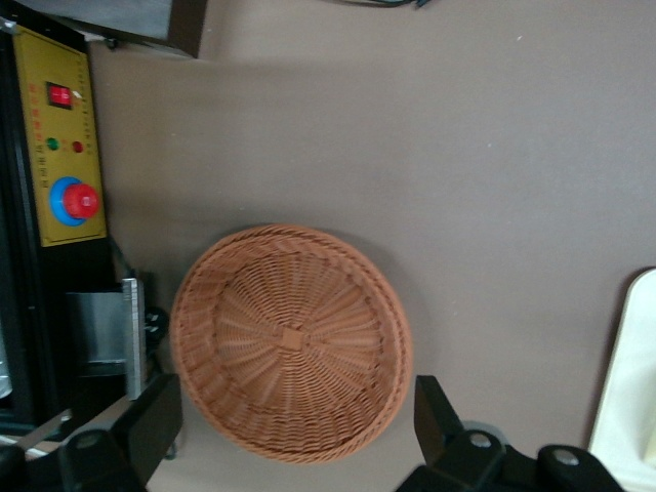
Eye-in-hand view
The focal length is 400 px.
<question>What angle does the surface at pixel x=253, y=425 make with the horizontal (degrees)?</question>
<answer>57</answer>
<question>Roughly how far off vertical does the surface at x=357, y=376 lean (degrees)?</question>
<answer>85</answer>
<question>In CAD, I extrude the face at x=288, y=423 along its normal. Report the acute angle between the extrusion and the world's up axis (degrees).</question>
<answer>45</answer>
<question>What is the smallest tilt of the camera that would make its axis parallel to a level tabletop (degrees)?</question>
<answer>76</answer>
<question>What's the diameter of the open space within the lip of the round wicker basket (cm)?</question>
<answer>27.3</answer>
